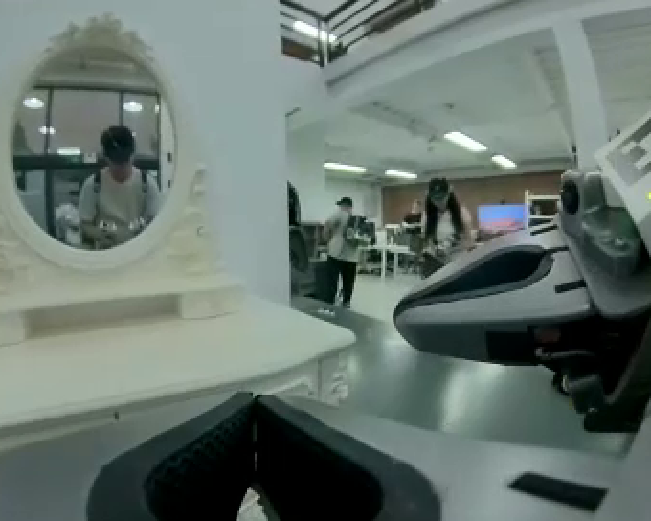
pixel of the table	column 94, row 378
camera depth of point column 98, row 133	57.4 cm
